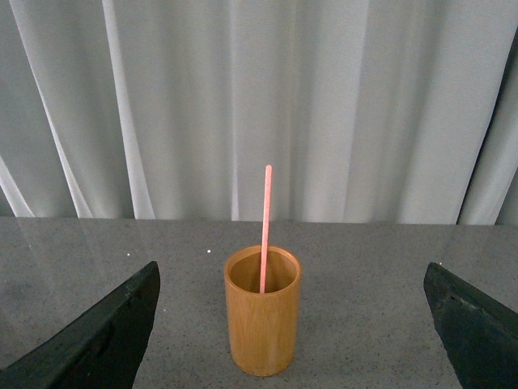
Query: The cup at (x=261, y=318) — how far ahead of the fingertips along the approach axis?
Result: About 141 mm
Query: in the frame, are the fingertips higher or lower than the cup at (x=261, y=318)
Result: Higher
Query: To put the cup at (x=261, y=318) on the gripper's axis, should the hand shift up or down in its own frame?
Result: Down
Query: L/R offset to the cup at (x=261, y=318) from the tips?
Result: Left by 6 mm
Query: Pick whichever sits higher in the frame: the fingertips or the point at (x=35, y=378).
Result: The fingertips
